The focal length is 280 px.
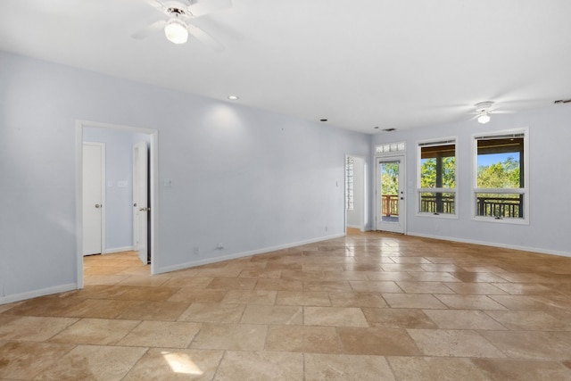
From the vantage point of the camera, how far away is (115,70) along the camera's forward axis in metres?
3.53

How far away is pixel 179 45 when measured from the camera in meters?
2.96

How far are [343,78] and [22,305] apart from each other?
4612 mm

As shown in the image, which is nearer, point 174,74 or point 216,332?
point 216,332

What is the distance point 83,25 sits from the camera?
2.58 metres

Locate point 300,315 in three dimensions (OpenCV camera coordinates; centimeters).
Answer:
(15, 124, 279)

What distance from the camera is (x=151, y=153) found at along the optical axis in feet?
13.6

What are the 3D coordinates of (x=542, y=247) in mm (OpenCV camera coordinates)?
(4865, 1083, 5324)

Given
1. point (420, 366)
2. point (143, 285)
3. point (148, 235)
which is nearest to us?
point (420, 366)

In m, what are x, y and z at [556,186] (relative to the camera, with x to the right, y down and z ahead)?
(4.99, -0.07, 5.17)

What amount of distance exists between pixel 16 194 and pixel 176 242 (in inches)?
75.1

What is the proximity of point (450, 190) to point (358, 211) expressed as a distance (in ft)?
8.55

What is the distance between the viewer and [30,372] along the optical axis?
192 centimetres

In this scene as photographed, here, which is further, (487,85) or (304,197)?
(304,197)

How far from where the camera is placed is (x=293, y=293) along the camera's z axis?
3.37m

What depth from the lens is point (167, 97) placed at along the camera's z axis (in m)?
4.18

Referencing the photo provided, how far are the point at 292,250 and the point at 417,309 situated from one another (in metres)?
2.95

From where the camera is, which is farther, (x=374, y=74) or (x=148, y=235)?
(x=148, y=235)

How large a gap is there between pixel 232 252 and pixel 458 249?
14.6 ft

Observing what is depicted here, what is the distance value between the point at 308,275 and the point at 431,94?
3444 millimetres

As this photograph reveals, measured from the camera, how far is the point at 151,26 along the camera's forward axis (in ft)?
7.22

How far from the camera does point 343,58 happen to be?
3227 millimetres

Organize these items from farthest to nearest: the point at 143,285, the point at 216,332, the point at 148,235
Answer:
the point at 148,235
the point at 143,285
the point at 216,332
